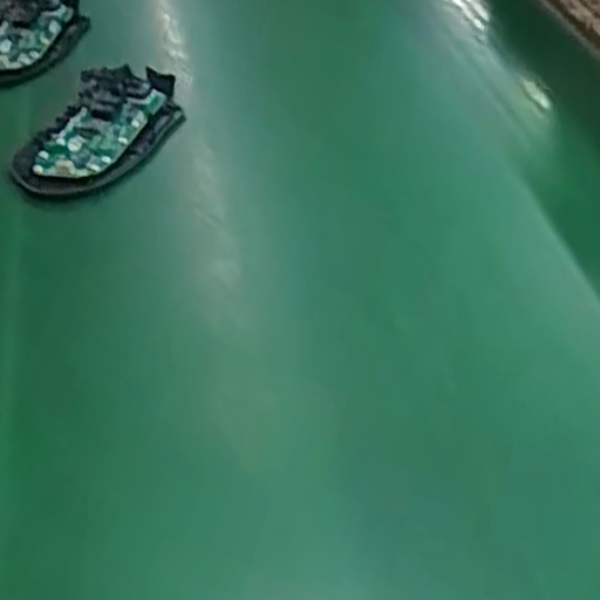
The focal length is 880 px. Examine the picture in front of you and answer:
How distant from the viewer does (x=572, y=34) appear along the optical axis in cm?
60.6

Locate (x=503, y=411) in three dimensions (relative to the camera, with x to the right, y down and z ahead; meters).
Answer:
(0.316, 0.174, 1.359)

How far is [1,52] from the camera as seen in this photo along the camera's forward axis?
0.64 meters

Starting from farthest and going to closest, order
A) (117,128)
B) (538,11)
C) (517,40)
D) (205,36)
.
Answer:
(205,36), (517,40), (538,11), (117,128)

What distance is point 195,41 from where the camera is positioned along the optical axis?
1527 millimetres

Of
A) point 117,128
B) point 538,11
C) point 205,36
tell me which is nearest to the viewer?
point 117,128

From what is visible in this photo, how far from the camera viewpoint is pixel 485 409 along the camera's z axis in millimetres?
1416

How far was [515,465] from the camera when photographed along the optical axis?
1168mm

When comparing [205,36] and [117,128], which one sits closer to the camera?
[117,128]

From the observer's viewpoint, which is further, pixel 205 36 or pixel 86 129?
pixel 205 36

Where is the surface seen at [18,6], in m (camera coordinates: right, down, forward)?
(-0.212, -0.221, 0.681)

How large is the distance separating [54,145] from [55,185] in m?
0.04

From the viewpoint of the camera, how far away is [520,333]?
4.263 feet

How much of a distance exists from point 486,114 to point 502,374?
65.6 cm

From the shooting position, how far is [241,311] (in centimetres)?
159.4

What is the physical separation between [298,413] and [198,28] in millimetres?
697

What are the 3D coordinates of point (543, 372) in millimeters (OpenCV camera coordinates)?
(365, 109, 1312)

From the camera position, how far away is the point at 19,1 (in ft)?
2.25

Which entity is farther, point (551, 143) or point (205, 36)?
point (205, 36)

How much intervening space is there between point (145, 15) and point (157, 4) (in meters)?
0.03

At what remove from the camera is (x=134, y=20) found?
1.61 meters

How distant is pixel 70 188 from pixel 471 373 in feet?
3.56

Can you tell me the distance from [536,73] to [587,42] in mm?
114
